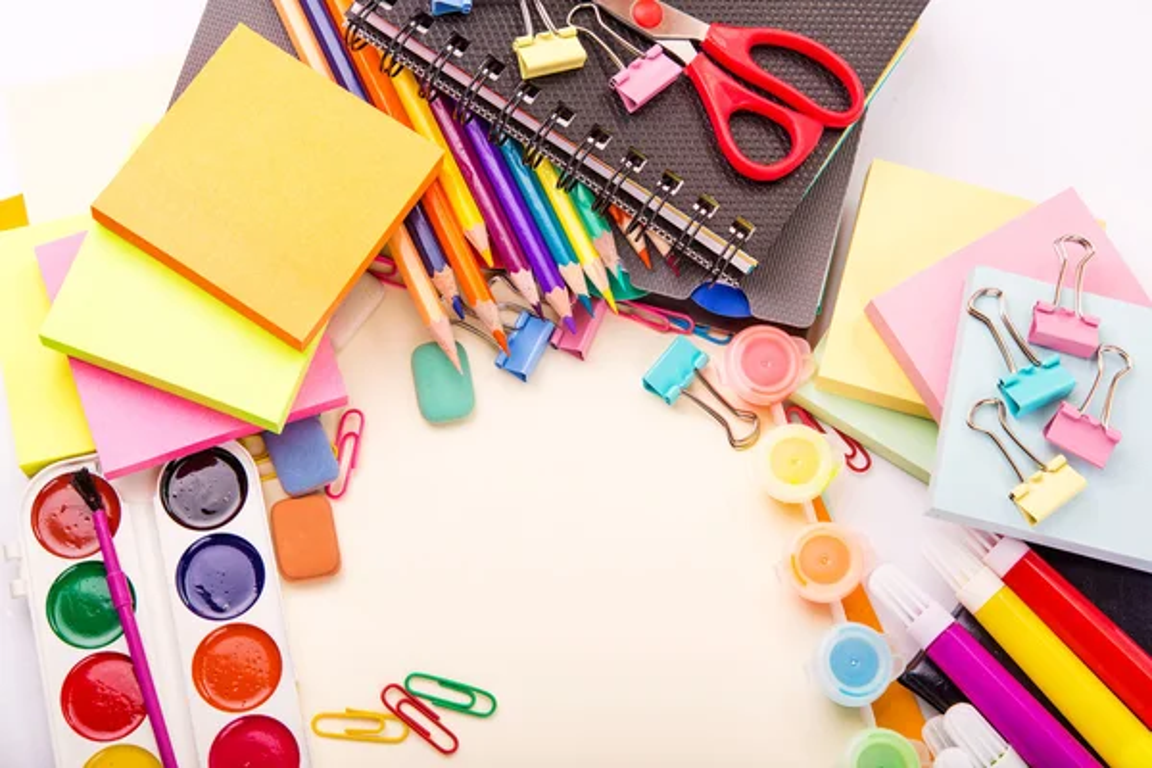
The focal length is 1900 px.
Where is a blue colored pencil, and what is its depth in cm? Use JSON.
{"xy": [546, 221], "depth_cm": 60.5}
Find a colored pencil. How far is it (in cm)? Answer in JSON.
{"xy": [521, 221], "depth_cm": 60.4}
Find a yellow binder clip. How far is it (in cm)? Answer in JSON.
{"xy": [1039, 482], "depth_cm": 56.7}
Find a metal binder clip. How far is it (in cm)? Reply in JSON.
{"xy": [1028, 377], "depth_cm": 57.6}
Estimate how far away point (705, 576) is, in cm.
59.7
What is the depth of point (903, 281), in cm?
60.9
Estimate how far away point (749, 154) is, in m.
0.603
